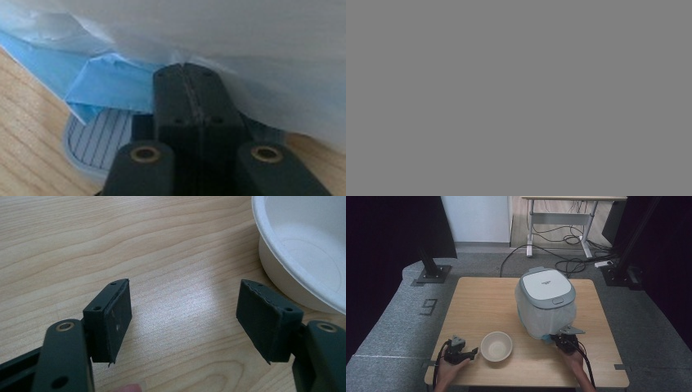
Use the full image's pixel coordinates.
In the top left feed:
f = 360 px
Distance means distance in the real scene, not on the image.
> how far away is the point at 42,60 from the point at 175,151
5.5 cm
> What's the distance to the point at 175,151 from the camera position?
7.9 cm
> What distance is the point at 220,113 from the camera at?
8.2 cm
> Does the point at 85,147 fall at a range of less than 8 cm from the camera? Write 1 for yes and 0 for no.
0
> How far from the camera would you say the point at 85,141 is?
12.6 cm
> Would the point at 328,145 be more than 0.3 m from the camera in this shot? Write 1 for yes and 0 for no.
0
